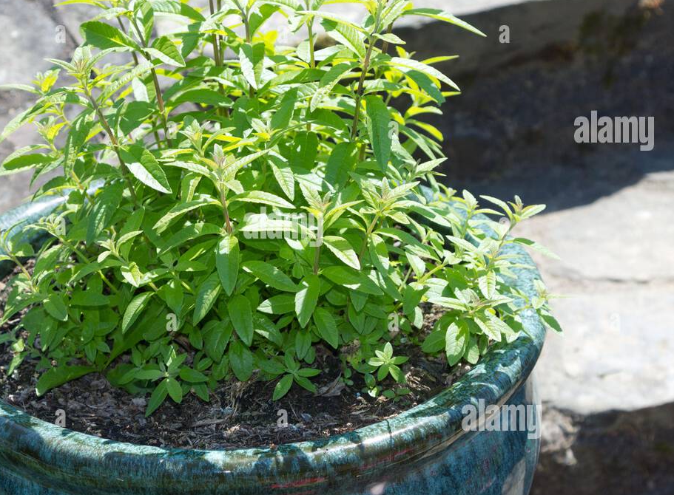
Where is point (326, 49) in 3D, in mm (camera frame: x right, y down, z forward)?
(-18, -340, 1734)

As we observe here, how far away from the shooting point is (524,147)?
350 cm

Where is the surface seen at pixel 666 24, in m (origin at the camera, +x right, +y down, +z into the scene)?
(1.12, -0.76, 3.51)

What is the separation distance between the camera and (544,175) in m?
3.52

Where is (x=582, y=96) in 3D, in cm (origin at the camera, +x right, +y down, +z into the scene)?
(84, -52, 351)

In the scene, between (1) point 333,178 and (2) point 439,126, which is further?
(2) point 439,126

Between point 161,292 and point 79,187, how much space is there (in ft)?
0.81

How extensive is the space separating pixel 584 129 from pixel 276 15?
115 cm

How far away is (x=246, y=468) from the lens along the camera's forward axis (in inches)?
54.5

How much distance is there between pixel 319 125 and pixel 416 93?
21cm

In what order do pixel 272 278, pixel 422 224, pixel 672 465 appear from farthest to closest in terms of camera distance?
pixel 672 465
pixel 422 224
pixel 272 278

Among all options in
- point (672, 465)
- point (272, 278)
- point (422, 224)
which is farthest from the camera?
point (672, 465)

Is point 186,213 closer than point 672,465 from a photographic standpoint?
Yes

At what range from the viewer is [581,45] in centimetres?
342

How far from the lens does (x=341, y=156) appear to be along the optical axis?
163cm

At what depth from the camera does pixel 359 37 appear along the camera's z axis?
1.60 m

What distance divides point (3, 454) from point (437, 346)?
72 centimetres

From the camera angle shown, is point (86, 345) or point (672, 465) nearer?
point (86, 345)

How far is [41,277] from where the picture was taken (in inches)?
67.1

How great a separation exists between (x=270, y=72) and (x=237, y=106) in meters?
0.09

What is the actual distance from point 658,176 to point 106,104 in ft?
7.85

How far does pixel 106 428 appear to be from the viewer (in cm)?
167

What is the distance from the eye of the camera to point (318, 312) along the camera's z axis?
162 centimetres
